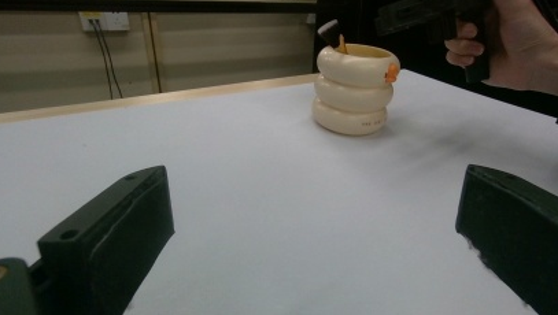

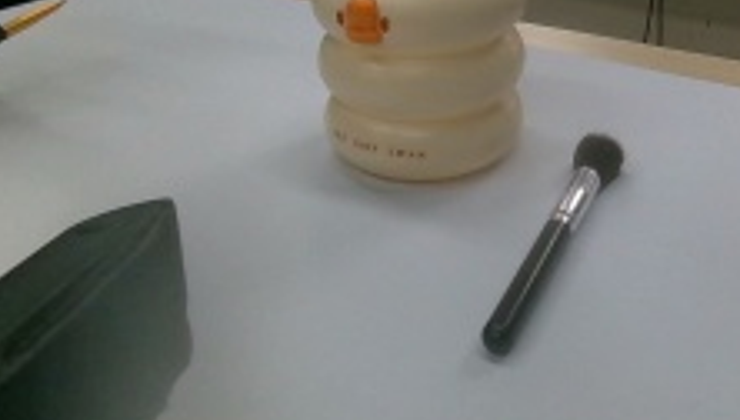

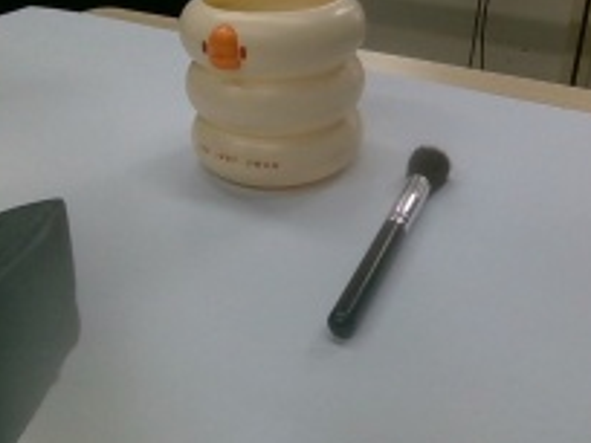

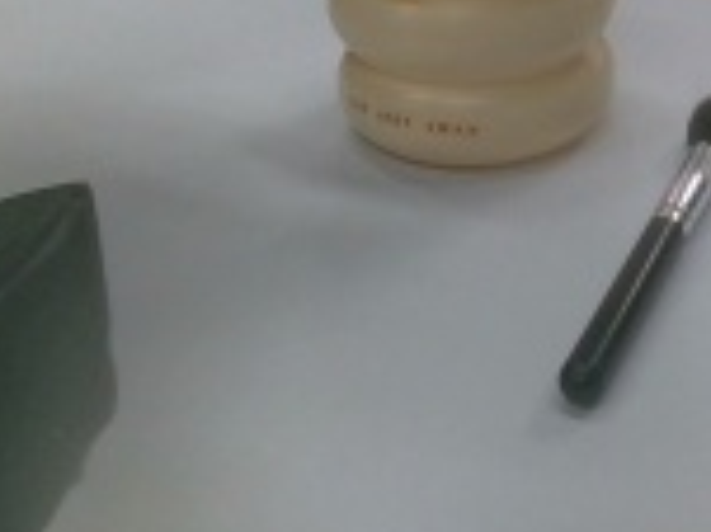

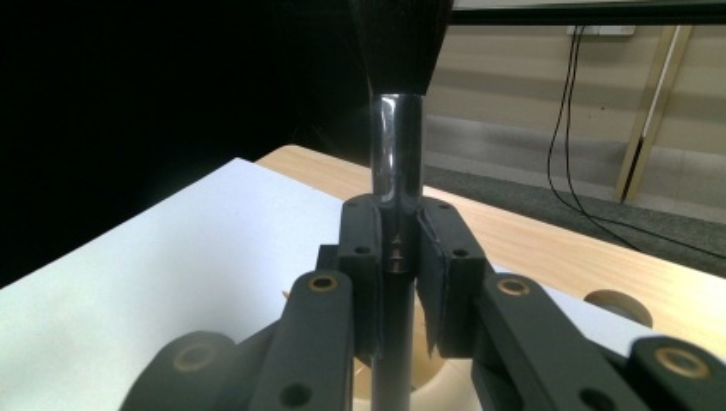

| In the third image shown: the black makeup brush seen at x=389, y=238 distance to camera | 0.298 m |
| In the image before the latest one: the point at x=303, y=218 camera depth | 0.344 m |
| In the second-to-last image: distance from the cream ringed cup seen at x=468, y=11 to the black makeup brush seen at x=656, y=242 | 0.095 m |
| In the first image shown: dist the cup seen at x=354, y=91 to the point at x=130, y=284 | 0.325 m |
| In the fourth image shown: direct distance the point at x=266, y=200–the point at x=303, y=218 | 0.019 m |
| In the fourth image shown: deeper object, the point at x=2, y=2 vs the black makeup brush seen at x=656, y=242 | the point at x=2, y=2 |
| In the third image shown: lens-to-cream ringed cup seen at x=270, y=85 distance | 0.320 m |
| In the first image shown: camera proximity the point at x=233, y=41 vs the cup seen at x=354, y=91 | the cup seen at x=354, y=91 |
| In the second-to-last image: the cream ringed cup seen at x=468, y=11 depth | 0.318 m |
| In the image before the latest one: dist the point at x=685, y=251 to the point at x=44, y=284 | 0.251 m |
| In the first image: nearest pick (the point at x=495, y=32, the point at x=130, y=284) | the point at x=130, y=284 |
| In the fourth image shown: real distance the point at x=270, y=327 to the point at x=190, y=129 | 0.134 m |
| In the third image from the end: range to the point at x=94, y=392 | 0.241 m |
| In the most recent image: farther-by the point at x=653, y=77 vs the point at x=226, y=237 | 0.656 m |
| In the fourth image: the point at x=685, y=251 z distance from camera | 0.303 m |
